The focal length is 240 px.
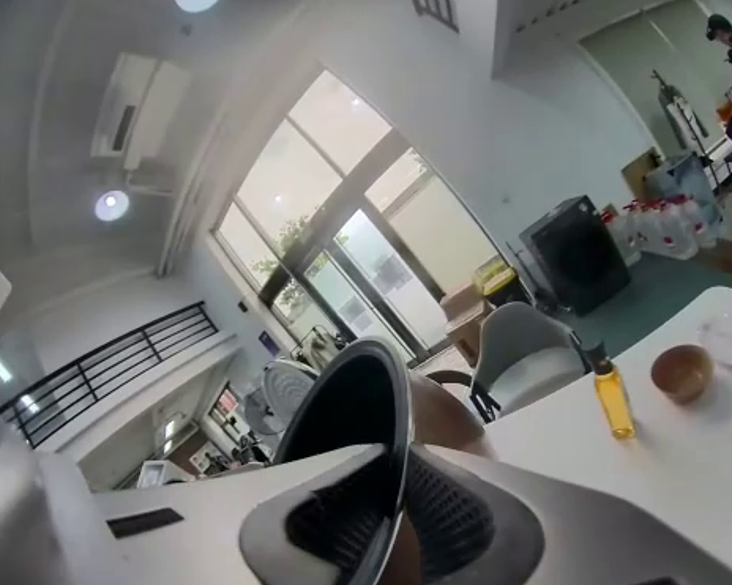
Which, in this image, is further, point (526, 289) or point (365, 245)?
point (365, 245)

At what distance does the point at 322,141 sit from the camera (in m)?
3.782

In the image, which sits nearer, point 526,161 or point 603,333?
point 603,333

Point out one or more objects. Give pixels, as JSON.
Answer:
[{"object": "yellow bottle", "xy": [609, 399]}, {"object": "brown bowl", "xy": [680, 371]}]

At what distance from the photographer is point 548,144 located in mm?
2231

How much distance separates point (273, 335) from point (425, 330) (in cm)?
302.1

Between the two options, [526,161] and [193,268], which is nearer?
[526,161]

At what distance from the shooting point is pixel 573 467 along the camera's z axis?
0.842ft

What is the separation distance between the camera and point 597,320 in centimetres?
149.8

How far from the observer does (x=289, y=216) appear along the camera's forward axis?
172.40 inches

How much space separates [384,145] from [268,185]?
2.340 meters

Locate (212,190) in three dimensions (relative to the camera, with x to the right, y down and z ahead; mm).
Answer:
(-3164, -2162, 4526)

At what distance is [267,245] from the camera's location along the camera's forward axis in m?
4.707

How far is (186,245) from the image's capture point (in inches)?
206.30

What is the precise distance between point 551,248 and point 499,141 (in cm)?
166.6

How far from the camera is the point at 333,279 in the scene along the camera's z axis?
4.260 metres

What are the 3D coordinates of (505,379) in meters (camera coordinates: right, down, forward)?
(0.711, 0.432, 1.046)

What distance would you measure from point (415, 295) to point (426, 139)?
2.222 metres
